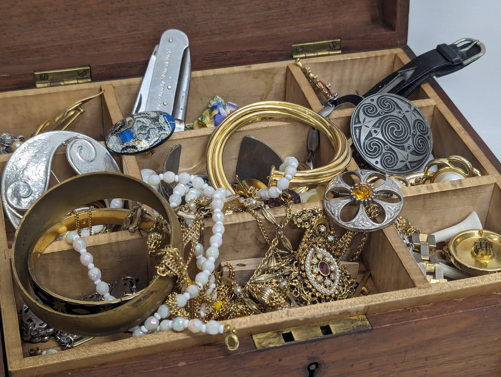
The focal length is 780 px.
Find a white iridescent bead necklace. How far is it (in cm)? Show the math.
Pixel: (201, 260)
Edge pixels: (183, 329), (200, 177)
Span in the image = √((200 − 183)² + (329 − 177)²) = 153 px
True span ≈ 7.0 cm
Depth = focal length × true span ÷ span in the image = 780 × 7.0 ÷ 153 = 35.7 cm
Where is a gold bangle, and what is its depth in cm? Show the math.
Pixel: (66, 205)
Edge pixels: (81, 174), (102, 335)
Span in the image = √((102 − 81)² + (335 − 174)²) = 162 px
True span ≈ 7.2 cm
Depth = focal length × true span ÷ span in the image = 780 × 7.2 ÷ 162 = 34.7 cm
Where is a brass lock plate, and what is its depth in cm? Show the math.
Pixel: (312, 332)
Edge pixels: (254, 342), (368, 322)
Span in the image = √((368 − 254)² + (342 − 322)²) = 116 px
True span ≈ 5.0 cm
Depth = focal length × true span ÷ span in the image = 780 × 5.0 ÷ 116 = 33.6 cm
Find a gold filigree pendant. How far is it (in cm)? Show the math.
Pixel: (318, 264)
Edge pixels: (313, 210), (322, 301)
Span in the image = √((322 − 313)² + (301 − 210)²) = 91 px
True span ≈ 4.4 cm
Depth = focal length × true span ÷ span in the image = 780 × 4.4 ÷ 91 = 37.7 cm
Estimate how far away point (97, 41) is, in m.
0.464
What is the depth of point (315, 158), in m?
0.464
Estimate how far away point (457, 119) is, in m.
0.440
